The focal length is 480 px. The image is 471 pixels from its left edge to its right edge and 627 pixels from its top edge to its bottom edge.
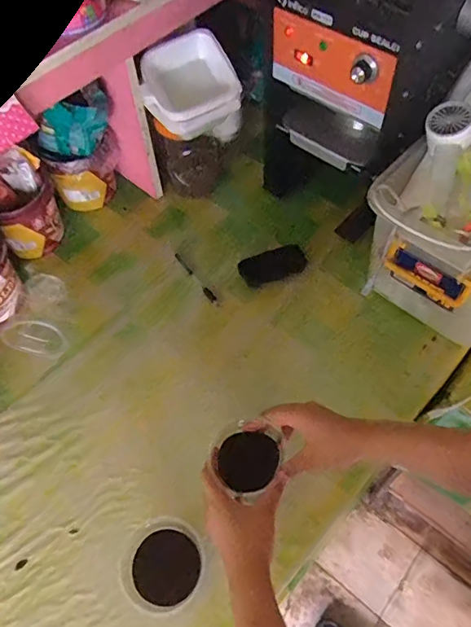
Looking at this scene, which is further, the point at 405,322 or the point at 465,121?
the point at 405,322

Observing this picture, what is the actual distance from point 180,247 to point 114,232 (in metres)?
0.139

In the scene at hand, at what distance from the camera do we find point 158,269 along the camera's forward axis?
838mm

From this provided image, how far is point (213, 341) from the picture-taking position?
765mm

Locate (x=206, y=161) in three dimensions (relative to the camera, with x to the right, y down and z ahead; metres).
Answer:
(-0.052, -0.275, 0.875)

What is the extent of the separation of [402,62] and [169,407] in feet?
1.853

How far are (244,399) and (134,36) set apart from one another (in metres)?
0.558

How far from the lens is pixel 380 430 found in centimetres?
47.4

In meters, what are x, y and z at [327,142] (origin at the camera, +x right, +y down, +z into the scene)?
(0.145, -0.268, 0.757)

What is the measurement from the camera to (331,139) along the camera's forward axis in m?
0.760

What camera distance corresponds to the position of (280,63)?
70.6 centimetres

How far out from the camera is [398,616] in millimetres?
1190

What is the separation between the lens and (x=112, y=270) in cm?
85.7

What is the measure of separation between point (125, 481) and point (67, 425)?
0.123 meters

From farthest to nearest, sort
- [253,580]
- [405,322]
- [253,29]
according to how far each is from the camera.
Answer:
[405,322] → [253,29] → [253,580]

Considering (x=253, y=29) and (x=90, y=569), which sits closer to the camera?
(x=90, y=569)

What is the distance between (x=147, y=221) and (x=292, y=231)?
272 mm

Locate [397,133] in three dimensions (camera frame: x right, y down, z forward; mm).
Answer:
(228, -255, 682)

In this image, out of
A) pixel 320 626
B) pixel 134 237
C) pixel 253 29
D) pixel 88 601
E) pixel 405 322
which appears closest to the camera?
pixel 88 601

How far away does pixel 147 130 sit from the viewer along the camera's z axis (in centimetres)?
80.3

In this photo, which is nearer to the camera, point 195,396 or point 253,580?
point 253,580

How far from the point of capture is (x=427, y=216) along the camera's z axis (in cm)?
58.6

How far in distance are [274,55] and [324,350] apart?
44.4 cm
